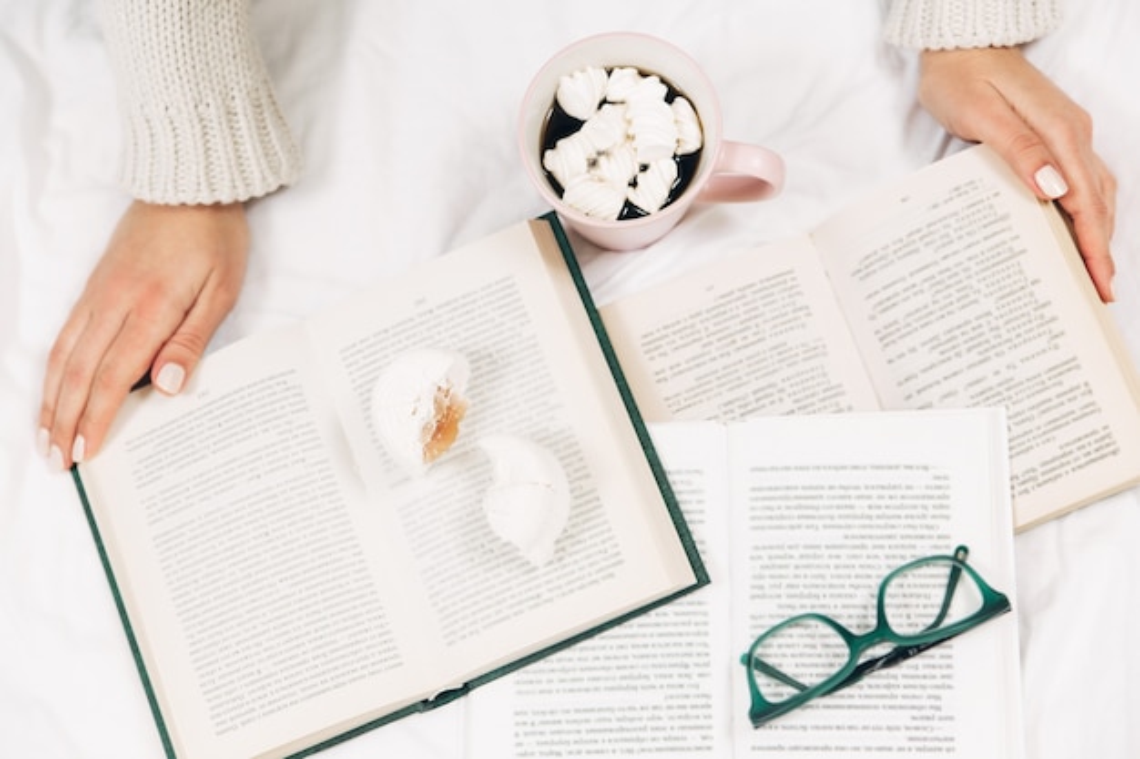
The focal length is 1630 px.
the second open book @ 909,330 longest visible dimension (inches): 10.2
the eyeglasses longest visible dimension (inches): 4.9
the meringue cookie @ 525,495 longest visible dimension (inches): 2.5
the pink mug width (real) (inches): 4.8
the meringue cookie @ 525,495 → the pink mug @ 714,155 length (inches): 7.1
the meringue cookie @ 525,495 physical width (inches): 1.6
